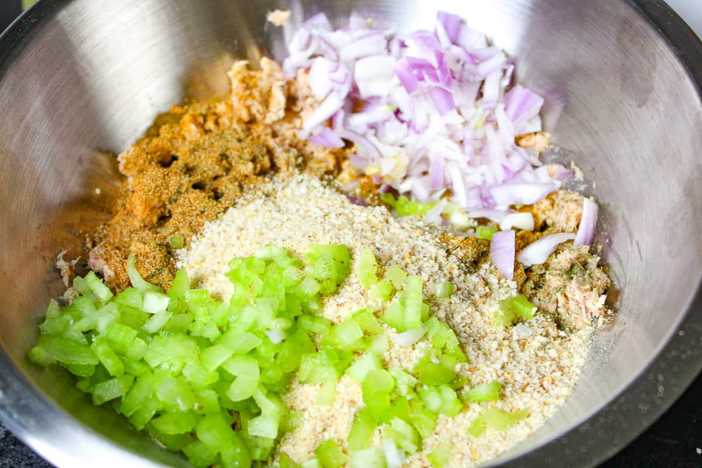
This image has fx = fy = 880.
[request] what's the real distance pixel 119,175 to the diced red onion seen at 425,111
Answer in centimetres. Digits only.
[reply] 9.7
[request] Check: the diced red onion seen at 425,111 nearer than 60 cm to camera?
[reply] Yes.
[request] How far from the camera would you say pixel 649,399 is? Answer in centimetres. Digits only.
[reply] 19.6
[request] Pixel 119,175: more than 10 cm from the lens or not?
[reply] Yes.
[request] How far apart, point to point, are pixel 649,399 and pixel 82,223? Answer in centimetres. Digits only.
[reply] 16.4
